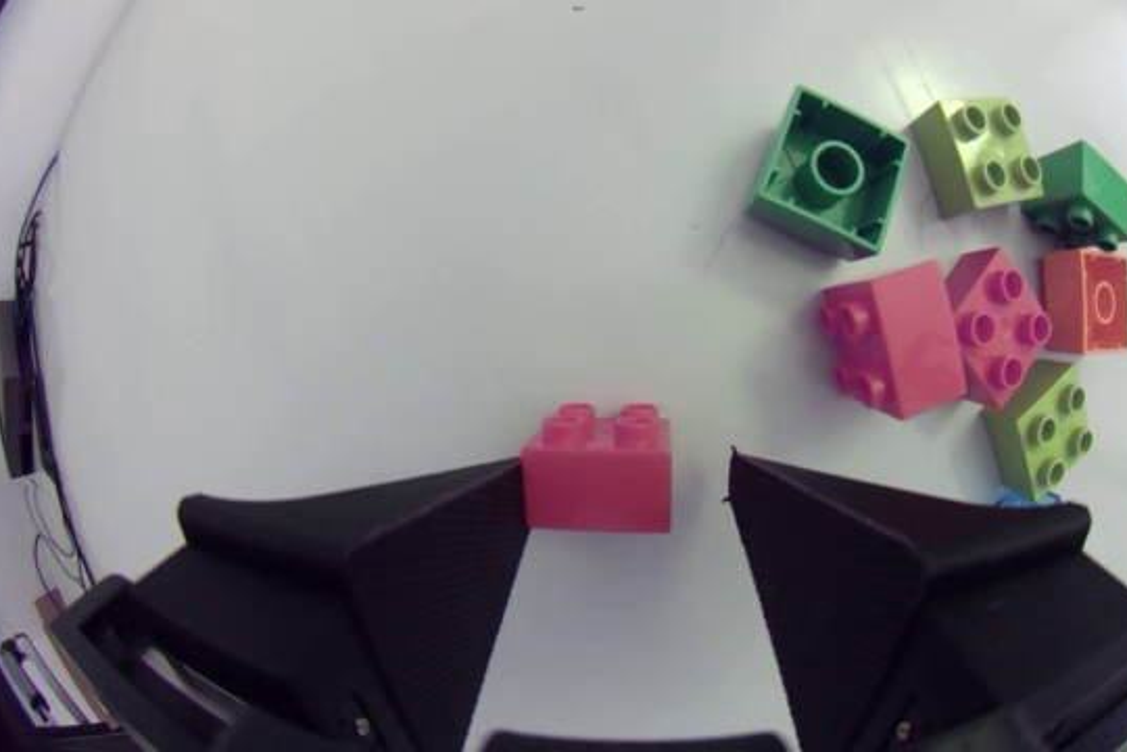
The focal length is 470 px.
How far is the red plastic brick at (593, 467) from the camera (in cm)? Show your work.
Physical span ≈ 2.9 cm
Endpoints: (522, 467), (670, 467)
Span in pixels = 670 − 522 = 148 px
Depth = focal length × physical span / span in pixels = 470 × 2.9 / 148 = 9.2 cm
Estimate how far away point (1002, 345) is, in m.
0.097
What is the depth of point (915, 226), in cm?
11.6
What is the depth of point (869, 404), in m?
0.096
